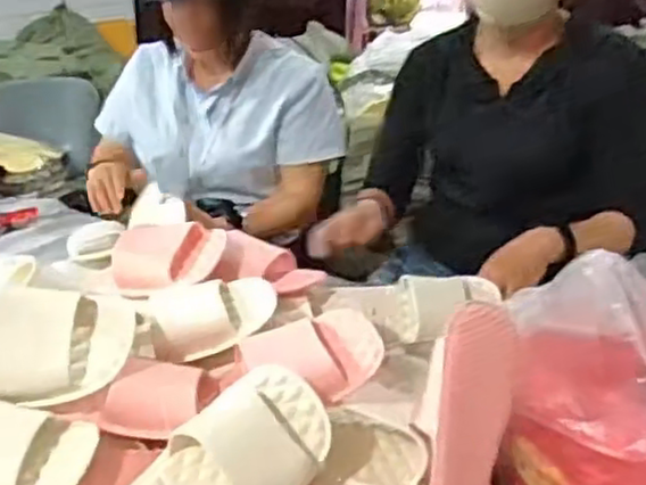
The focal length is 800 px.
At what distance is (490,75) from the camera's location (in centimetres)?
143.4

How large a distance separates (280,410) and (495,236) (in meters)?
0.957

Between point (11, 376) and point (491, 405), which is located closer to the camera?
point (11, 376)

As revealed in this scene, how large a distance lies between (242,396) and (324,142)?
100.6 cm

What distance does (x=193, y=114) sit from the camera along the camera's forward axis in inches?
61.86

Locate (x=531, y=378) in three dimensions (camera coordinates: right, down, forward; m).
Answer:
(0.193, 0.130, 0.797)

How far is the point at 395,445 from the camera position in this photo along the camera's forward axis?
30.33 inches

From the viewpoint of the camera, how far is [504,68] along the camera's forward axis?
55.94 inches

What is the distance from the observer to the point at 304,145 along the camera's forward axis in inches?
61.72

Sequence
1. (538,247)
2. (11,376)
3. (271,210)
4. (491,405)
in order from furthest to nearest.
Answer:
(271,210), (538,247), (491,405), (11,376)

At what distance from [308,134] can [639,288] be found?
82.3cm

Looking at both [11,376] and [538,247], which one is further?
[538,247]

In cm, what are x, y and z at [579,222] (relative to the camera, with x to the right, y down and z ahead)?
(41.8, -3.0, 143.8)

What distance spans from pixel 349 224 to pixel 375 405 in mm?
491

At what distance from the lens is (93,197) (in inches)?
55.97

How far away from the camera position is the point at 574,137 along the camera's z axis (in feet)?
4.724

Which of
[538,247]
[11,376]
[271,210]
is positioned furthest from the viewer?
[271,210]

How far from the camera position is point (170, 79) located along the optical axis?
1.576 m

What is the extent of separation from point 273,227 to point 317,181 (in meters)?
0.129

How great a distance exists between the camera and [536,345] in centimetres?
81.6

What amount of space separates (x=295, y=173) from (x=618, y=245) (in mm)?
565

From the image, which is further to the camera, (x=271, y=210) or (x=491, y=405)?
(x=271, y=210)

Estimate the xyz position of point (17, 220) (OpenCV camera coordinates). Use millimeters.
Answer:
(-603, -45, 1522)
